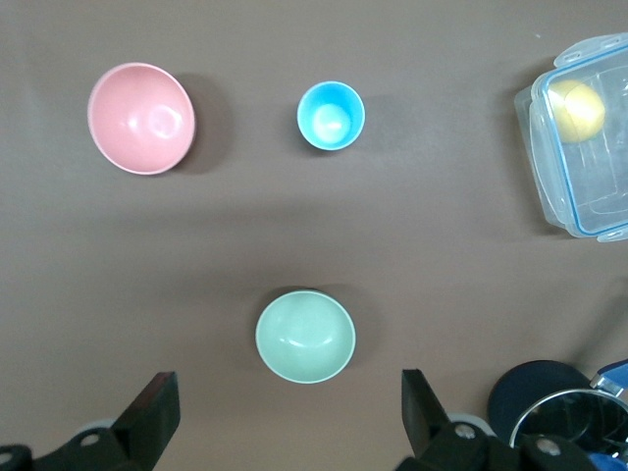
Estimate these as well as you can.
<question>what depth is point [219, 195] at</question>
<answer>536 millimetres.</answer>
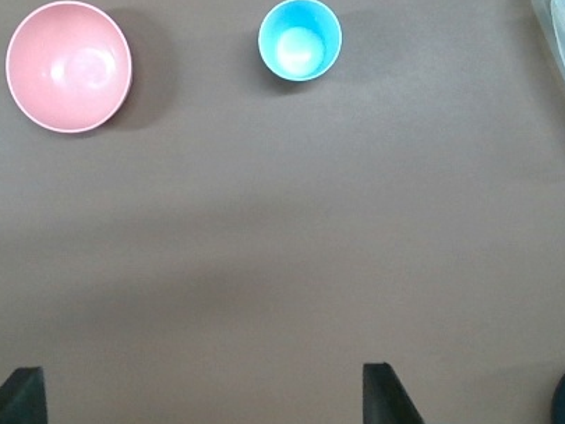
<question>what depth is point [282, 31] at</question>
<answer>554 millimetres.</answer>
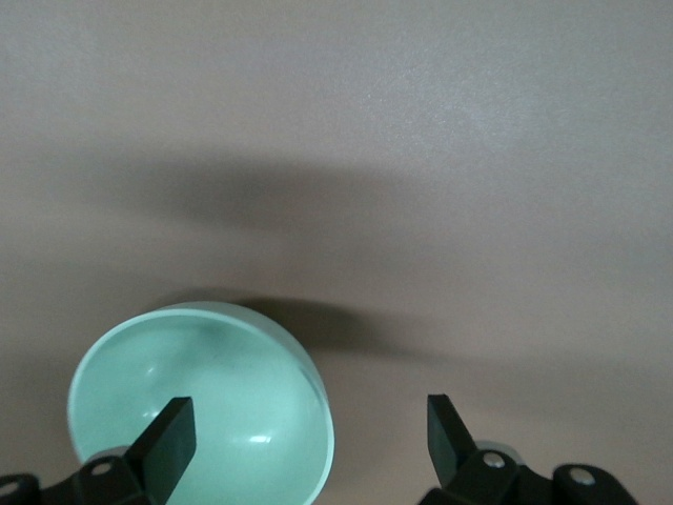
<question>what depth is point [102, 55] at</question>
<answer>206 millimetres.</answer>
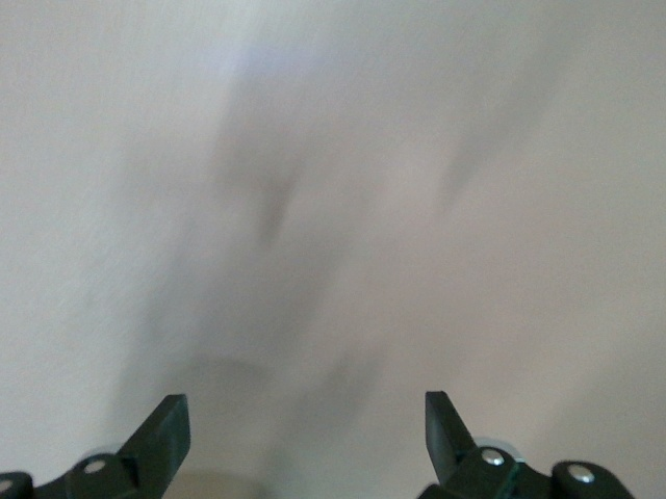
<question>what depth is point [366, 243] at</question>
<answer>237 millimetres.</answer>
